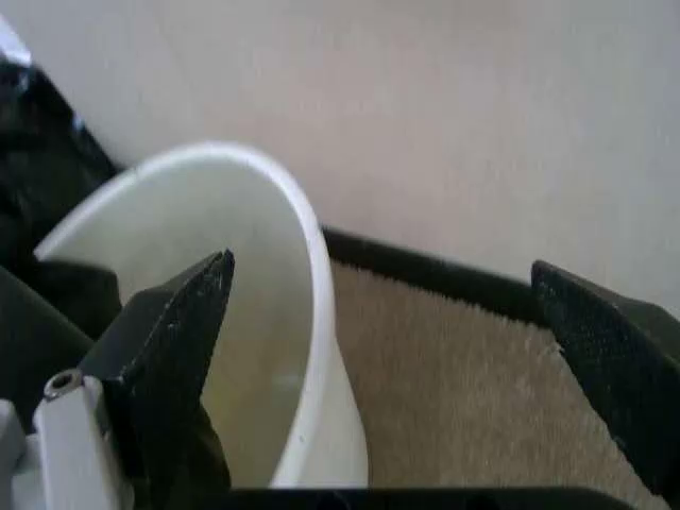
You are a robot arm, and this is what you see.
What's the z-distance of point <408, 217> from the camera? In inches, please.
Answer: about 15.9in
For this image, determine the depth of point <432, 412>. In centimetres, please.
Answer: about 39.9cm
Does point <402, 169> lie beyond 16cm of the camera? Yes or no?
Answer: yes
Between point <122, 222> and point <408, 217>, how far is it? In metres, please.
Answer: about 0.288m
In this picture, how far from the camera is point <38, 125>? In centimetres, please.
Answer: about 62.5cm
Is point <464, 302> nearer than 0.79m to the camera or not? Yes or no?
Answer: yes
